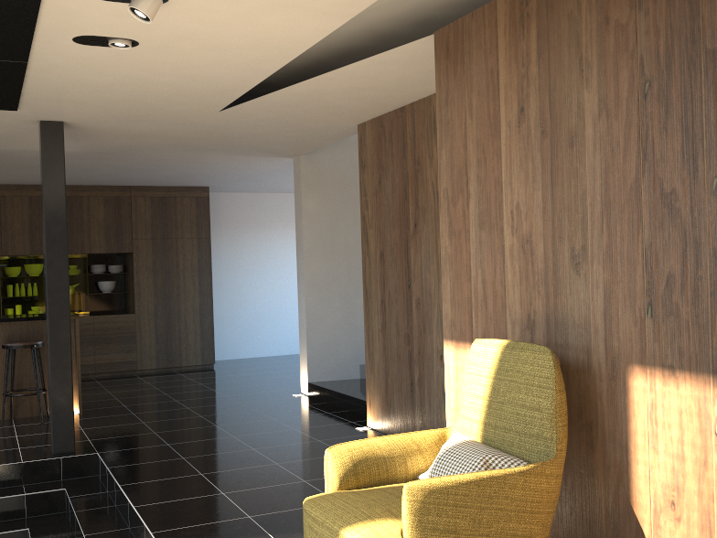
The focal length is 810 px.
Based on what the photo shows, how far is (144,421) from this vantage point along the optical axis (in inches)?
309

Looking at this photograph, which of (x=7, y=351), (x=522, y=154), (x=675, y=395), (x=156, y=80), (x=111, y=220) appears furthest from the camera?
(x=111, y=220)

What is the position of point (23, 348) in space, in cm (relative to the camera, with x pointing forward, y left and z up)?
(785, 326, -77)

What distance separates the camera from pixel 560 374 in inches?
127

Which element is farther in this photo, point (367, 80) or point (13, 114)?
point (13, 114)

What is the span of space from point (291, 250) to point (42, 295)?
401 cm

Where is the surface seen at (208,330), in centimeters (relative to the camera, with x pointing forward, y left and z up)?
(1202, 222, -92)

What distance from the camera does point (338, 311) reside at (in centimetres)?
919

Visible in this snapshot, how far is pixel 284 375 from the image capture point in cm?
1088

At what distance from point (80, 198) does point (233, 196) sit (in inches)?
103

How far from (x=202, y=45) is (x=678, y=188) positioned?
2734 millimetres

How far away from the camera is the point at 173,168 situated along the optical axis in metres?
9.84

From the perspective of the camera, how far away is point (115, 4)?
3.77 m

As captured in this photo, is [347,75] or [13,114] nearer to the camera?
[347,75]

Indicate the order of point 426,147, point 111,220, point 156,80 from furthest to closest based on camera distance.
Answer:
point 111,220, point 426,147, point 156,80

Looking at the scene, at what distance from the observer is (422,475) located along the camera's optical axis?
3.51 m

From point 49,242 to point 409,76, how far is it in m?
3.21

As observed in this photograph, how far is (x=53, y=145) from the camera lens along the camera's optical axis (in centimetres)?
654

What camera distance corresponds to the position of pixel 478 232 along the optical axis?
160 inches

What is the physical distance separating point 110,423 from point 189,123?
3.04 metres

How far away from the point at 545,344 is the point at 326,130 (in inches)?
169

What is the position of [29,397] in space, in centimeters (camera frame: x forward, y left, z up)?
(830, 338, -132)
